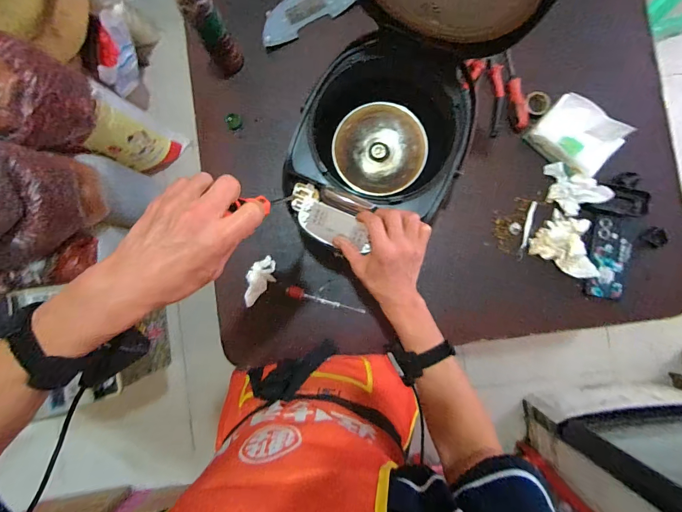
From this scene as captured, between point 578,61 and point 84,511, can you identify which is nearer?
point 578,61

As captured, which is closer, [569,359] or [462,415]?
[462,415]

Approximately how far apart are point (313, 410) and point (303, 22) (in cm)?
75.4

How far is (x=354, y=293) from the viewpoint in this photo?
2.245 feet

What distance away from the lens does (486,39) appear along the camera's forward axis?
18.23 inches

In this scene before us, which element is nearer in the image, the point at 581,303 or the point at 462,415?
the point at 462,415

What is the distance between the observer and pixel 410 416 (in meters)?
0.606

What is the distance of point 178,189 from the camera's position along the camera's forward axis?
0.306m

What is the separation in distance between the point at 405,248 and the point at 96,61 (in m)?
1.323

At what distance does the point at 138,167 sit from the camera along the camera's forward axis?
4.271 feet

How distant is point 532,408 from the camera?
1323 mm

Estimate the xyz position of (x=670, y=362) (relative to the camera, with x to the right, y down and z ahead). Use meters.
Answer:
(1.317, 0.427, 1.361)

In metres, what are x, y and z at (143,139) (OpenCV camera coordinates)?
(-0.730, -0.430, 1.254)

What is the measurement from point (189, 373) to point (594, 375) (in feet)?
5.597

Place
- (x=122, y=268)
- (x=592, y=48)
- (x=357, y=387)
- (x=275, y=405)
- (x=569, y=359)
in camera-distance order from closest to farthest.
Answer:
(x=122, y=268) → (x=275, y=405) → (x=357, y=387) → (x=592, y=48) → (x=569, y=359)

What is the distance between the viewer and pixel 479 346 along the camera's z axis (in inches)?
64.08

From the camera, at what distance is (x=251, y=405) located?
20.72 inches

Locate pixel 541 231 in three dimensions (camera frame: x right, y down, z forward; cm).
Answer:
(39.8, -4.9, 67.5)

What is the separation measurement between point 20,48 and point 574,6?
1384mm

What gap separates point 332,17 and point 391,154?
349 mm

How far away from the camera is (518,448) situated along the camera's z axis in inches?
53.64

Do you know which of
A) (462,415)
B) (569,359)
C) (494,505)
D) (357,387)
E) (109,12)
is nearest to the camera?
(494,505)

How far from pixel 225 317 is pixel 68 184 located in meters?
0.608
